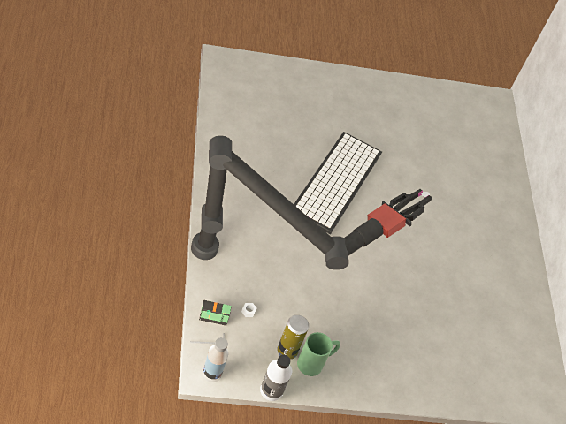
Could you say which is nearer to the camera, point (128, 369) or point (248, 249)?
point (248, 249)

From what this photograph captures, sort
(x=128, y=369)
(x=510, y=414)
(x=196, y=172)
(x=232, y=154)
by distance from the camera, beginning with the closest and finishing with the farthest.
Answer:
(x=232, y=154) → (x=510, y=414) → (x=196, y=172) → (x=128, y=369)

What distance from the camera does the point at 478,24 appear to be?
193.69 inches

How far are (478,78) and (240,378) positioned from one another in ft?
8.523

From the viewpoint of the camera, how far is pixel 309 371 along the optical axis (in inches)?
99.88

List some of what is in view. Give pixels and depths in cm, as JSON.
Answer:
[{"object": "can", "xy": [293, 336], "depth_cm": 247.9}, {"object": "mug", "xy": [316, 353], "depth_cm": 258.5}]

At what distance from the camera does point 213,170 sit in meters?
2.432

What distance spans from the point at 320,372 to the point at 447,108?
1.063 meters

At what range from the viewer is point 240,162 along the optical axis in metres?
2.395

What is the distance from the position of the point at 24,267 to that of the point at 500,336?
172.2 cm

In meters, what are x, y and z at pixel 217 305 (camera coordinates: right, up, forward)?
(-0.163, -0.230, 2.561)

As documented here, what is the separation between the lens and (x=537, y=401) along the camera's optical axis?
264.4 cm

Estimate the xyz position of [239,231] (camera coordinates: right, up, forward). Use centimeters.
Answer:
(-11.7, -5.3, 277.6)

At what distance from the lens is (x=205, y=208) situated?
2566 millimetres

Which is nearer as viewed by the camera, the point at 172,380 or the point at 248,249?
the point at 248,249

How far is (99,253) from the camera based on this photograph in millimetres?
3715

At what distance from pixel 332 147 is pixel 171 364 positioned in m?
1.007

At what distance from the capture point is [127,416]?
3.362m
